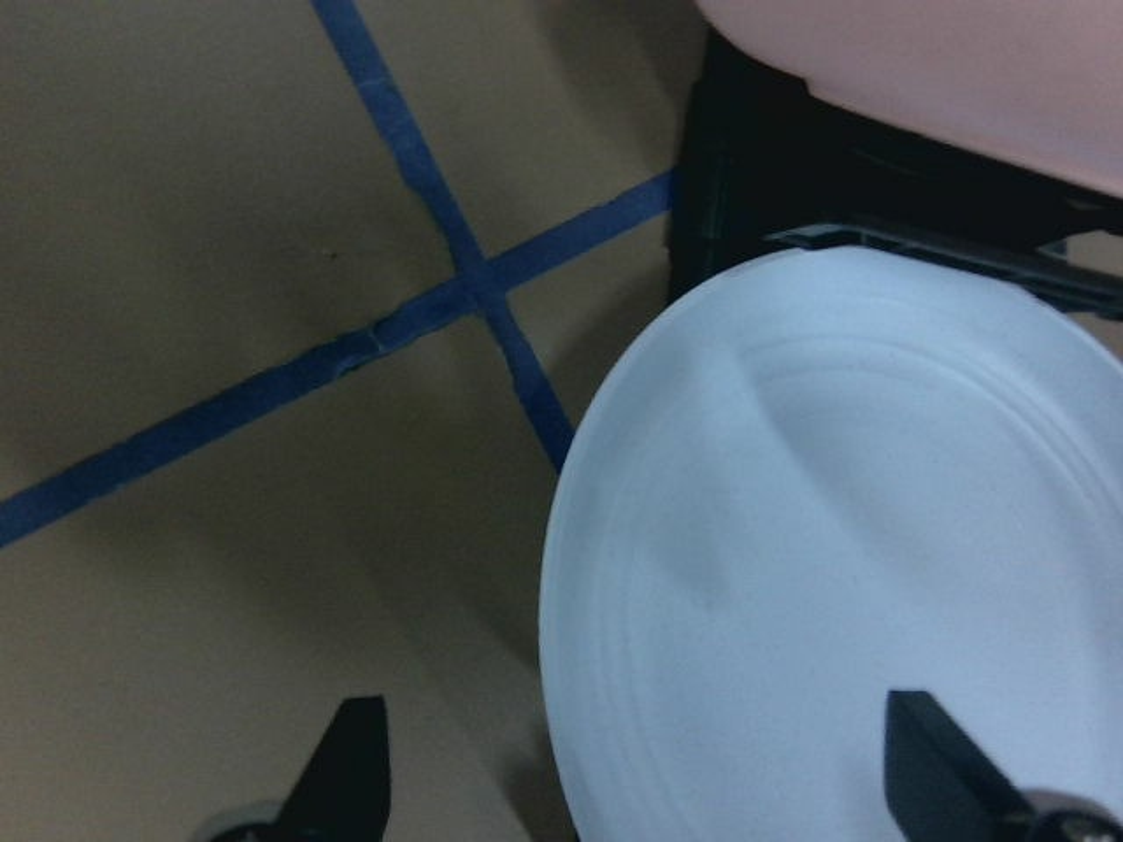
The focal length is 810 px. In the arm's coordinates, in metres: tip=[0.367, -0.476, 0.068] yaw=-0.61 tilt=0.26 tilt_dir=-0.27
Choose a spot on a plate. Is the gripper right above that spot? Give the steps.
Plate: pixel (839, 492)
Going straight down, the gripper lands at: (580, 657)
Offset right in the image ~ 0.077 m
Offset up in the image ~ 0.036 m
Image right, in the arm's axes = (cos(yaw), sin(yaw)) = (cos(-0.61), sin(-0.61)) = (0.820, -0.573)
Image up, in the arm's axes = (-sin(yaw), cos(yaw)) = (0.573, 0.820)
Move = offset right * image right + offset up * image up = 0.077 * (0.820, -0.573) + 0.036 * (0.573, 0.820) = (0.084, -0.015) m
Target = tip + move = (0.367, -0.476) + (0.084, -0.015) = (0.451, -0.491) m
Length of the move = sqrt(0.084**2 + (-0.015)**2) = 0.085 m
Lined up (within 0.02 m)? 0.085 >= 0.02, so no
